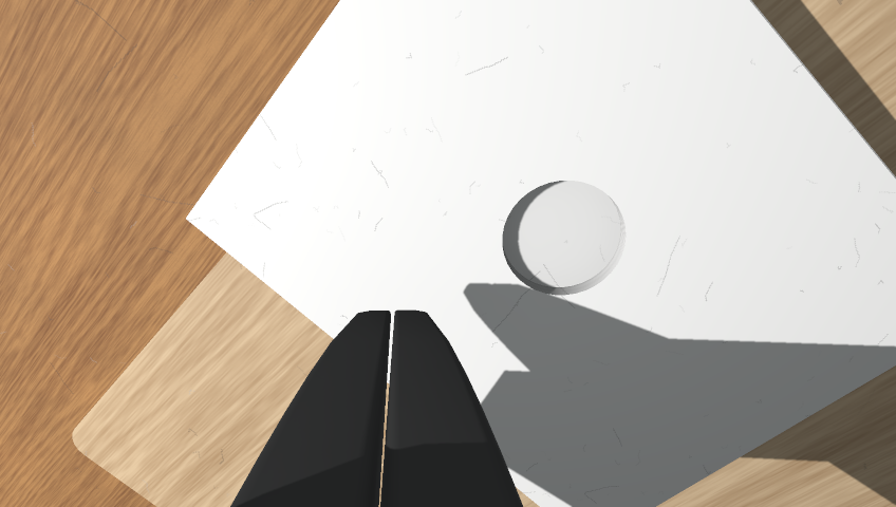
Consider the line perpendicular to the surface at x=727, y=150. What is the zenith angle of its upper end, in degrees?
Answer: roughly 0 deg
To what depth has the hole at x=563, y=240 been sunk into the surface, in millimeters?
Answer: roughly 6 millimetres
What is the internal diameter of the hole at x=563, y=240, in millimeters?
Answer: roughly 34 millimetres
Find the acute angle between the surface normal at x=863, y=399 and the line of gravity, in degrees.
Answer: roughly 0 deg
